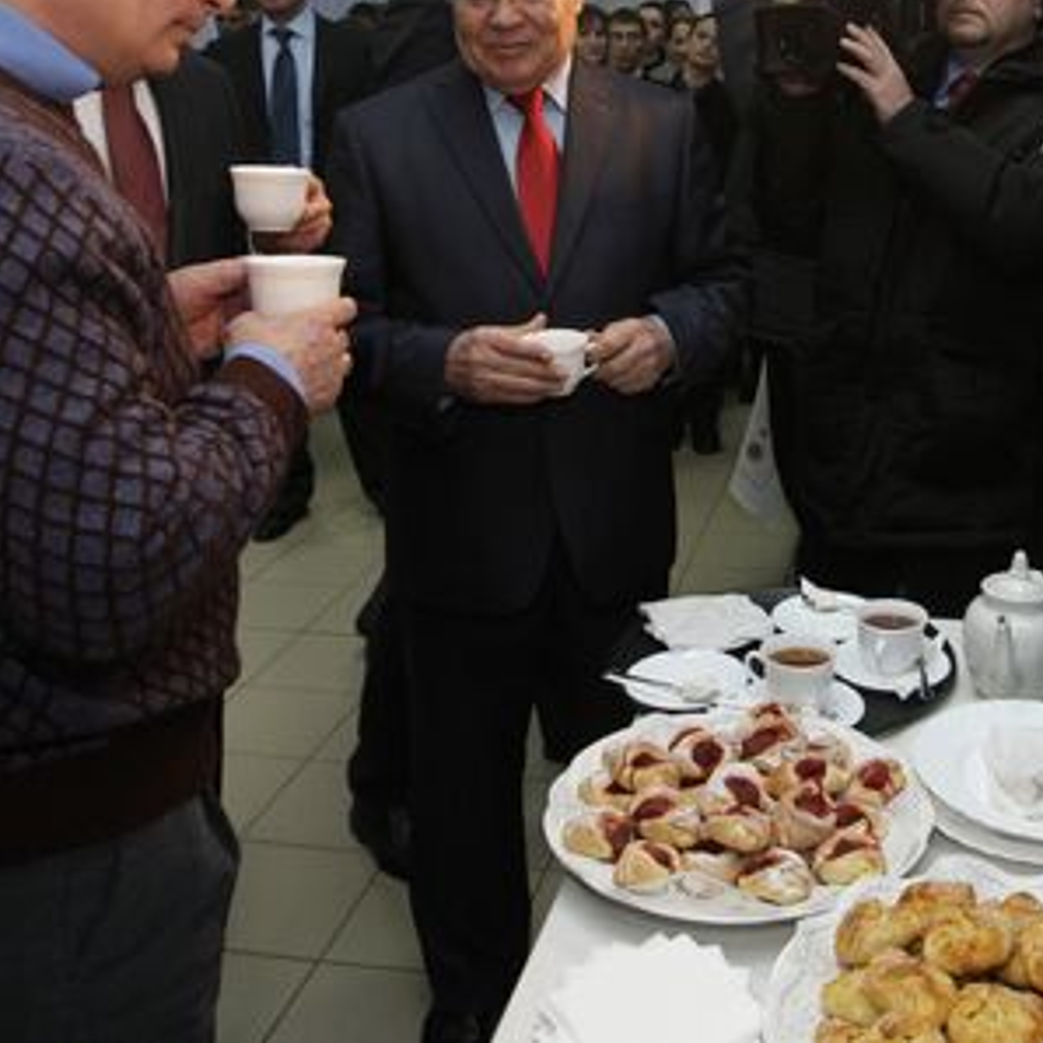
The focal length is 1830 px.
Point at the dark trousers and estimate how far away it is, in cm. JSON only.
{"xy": [491, 768], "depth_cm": 261.5}
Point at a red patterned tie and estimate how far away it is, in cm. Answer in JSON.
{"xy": [537, 173], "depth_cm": 261.2}
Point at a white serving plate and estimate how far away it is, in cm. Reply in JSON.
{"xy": [726, 897], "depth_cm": 173.8}
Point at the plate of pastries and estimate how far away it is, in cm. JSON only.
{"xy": [736, 817], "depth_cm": 179.7}
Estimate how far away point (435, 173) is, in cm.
255.1
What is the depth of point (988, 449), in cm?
289.1
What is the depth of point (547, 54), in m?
2.574
